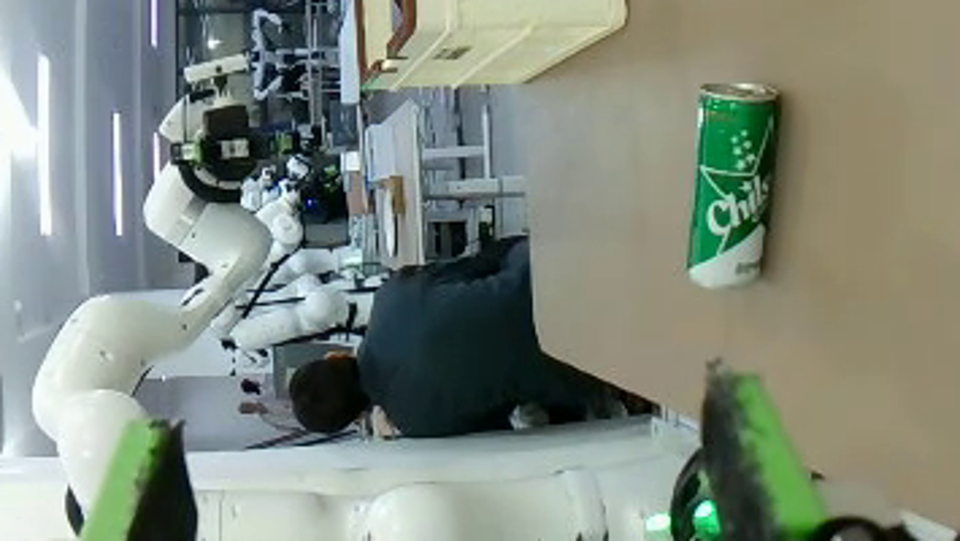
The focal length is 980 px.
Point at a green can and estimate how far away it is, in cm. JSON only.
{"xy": [736, 114], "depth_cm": 60.9}
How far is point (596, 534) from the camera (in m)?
0.958
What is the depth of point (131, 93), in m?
5.014
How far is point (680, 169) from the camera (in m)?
0.783
